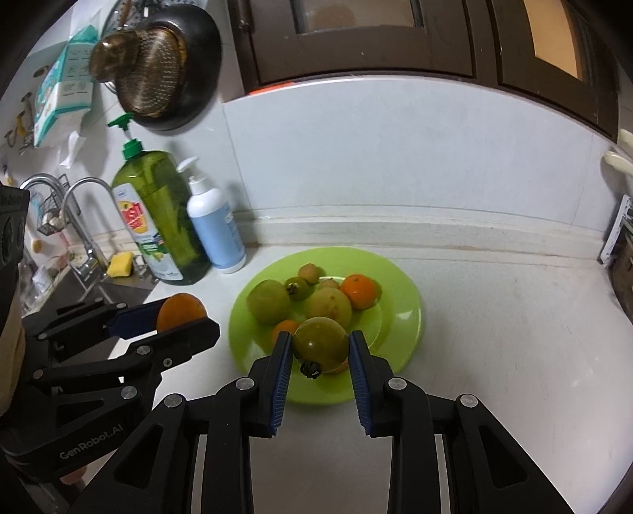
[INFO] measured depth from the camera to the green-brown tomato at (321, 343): 4 inches
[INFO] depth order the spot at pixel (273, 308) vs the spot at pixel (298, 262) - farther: the spot at pixel (298, 262)
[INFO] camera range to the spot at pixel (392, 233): 14 inches
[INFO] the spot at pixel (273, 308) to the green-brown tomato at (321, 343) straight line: 6 inches
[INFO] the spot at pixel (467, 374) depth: 8 inches
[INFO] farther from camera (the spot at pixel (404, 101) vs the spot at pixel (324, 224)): the spot at pixel (324, 224)
